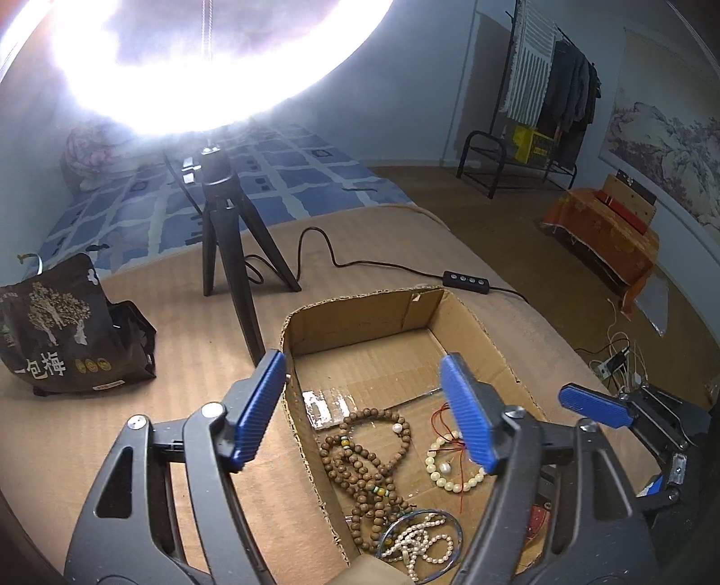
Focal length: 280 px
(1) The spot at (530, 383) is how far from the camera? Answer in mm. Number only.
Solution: 262
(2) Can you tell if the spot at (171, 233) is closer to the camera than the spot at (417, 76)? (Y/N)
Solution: Y
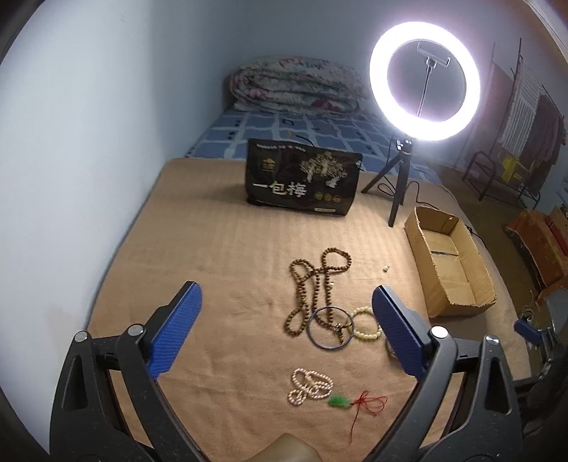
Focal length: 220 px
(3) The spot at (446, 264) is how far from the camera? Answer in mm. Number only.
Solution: 397
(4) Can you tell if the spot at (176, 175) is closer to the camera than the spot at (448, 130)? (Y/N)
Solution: N
